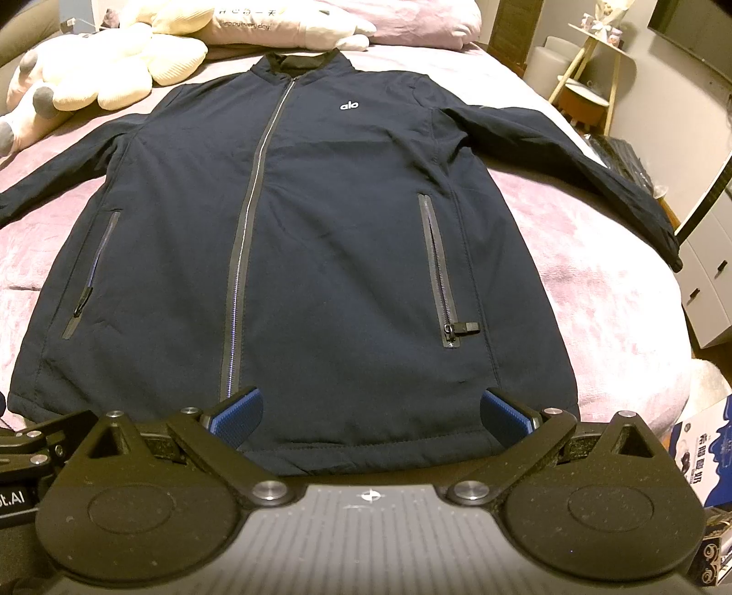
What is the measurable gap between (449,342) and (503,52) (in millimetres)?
3809

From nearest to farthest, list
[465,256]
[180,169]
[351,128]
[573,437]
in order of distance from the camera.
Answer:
[573,437]
[465,256]
[180,169]
[351,128]

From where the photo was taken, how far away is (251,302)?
24.8 centimetres

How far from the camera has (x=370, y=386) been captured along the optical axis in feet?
0.72

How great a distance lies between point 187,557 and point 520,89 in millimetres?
911

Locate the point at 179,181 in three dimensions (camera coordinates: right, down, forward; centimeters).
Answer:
(-21.3, -14.3, 31.7)

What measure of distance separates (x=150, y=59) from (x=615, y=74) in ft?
7.83

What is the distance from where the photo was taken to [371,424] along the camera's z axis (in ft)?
0.67

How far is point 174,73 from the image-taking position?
0.54 m

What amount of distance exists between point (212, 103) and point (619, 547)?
0.60 m

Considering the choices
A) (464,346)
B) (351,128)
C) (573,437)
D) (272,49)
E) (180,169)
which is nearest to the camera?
(573,437)

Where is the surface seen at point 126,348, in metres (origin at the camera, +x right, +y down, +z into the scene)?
(-0.194, 0.030, 0.218)

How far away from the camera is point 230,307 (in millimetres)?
244

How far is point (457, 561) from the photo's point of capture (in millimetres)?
39

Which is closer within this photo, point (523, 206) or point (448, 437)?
point (448, 437)

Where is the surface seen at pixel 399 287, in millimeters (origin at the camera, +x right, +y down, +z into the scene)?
(21, -18, 263)

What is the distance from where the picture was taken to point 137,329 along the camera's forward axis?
0.23 metres

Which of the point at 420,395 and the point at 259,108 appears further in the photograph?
the point at 259,108

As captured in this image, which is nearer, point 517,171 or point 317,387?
point 317,387

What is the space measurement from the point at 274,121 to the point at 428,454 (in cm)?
42.9

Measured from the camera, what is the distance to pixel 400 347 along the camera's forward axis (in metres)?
0.24

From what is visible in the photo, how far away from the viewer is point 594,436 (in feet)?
0.23

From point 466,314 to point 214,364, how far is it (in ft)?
0.62
